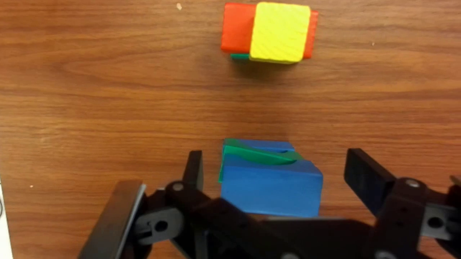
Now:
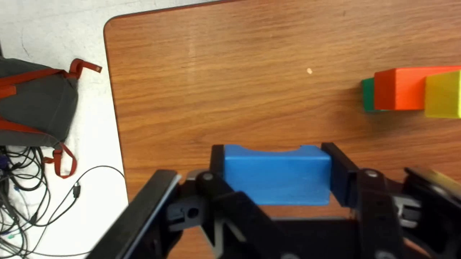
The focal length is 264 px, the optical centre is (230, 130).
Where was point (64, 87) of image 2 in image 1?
hidden
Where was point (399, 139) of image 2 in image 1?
[265, 92]
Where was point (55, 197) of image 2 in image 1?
hidden
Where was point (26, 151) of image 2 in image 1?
out of view
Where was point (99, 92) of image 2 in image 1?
hidden
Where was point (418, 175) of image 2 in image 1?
on the gripper
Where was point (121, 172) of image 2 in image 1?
hidden
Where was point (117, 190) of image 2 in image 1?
hidden
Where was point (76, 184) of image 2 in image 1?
hidden
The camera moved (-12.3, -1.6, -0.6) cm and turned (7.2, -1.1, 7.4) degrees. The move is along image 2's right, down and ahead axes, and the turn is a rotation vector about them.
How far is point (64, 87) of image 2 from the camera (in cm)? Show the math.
Match in image 1: hidden, so can't triangulate
Depth ≈ 95.3 cm
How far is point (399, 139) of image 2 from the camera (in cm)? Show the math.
Match in image 1: (265, 92)
Lens distortion: small
Without the rotation = (265, 92) rotated by (-7.2, 1.1, -7.4) degrees = (267, 121)
Shift in x = 267 - 399 = -132 px
Pixels from centre = 267 - 230 = 37 px
Depth = (focal length * move right - pixels from centre * move ahead) / shift = (264 * (-12.3) - 37 * (-0.6)) / (-132) = (-3247.2 - (-22.2)) / (-132) = -3225 / (-132) = 24.4 cm
